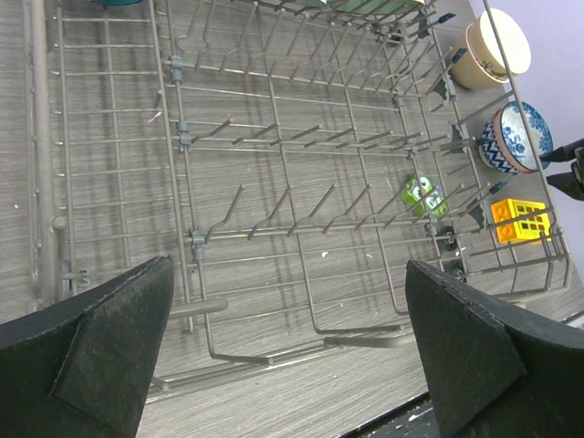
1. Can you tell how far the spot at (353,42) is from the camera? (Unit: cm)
It's 59.1 cm away.
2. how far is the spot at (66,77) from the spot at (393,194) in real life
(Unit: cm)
About 41.0 cm, straight-line.
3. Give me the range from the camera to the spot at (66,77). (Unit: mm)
I'd say 387 mm.
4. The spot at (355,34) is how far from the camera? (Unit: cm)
It's roughly 59.7 cm from the lens.
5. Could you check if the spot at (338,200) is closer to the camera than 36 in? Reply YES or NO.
YES.
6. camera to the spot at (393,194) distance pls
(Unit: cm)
54.5 cm, roughly.
